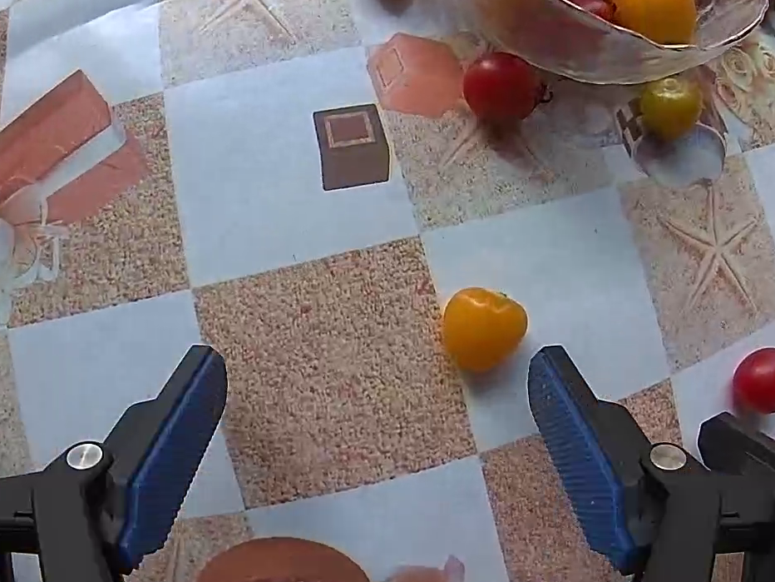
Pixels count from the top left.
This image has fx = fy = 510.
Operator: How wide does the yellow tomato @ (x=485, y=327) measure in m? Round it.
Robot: 0.02 m
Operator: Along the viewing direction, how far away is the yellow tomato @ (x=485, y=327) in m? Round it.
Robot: 0.12 m
